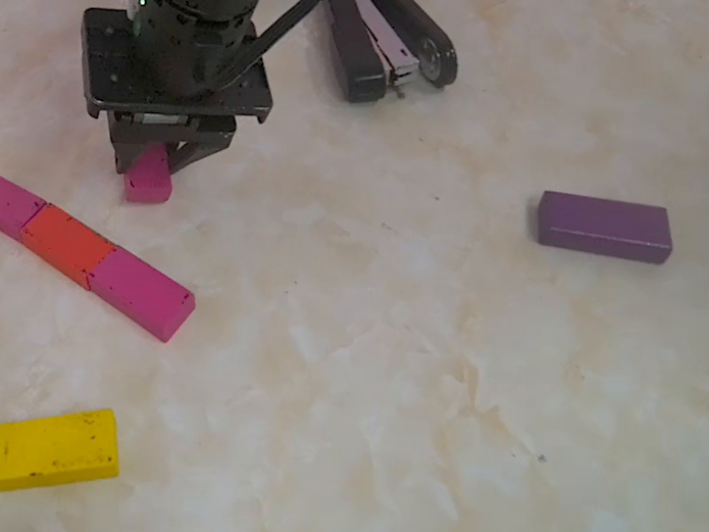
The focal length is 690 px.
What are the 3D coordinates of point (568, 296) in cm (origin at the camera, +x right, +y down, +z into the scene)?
(10.4, 1.3, 43.3)

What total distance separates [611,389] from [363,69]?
22.9 cm

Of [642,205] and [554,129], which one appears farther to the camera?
[554,129]

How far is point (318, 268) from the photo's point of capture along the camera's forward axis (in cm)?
42.6

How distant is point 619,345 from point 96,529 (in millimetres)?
280

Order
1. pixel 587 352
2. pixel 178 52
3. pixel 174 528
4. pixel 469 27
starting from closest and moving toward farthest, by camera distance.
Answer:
pixel 178 52
pixel 174 528
pixel 587 352
pixel 469 27

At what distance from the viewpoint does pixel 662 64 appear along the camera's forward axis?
1.823 ft

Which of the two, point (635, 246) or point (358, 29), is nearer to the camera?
point (635, 246)

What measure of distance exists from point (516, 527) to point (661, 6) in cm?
40.1

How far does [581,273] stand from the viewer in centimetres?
44.4

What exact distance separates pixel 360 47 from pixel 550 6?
16.8 cm

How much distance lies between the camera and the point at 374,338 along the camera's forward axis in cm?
40.3

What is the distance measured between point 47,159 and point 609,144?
36.8 centimetres

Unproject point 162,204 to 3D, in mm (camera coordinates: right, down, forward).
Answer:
(-126, -37, 442)

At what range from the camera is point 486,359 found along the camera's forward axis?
0.40 m

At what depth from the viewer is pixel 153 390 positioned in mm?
367

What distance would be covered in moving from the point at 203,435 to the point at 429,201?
20.0cm

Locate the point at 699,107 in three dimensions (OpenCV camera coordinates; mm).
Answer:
(204, -98, 531)

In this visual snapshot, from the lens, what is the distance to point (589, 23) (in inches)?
22.80

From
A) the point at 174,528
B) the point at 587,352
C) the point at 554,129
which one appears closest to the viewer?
the point at 174,528

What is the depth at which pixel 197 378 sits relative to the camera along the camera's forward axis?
0.38 meters

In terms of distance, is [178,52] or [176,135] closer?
[178,52]

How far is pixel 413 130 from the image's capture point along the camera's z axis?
50.1 centimetres
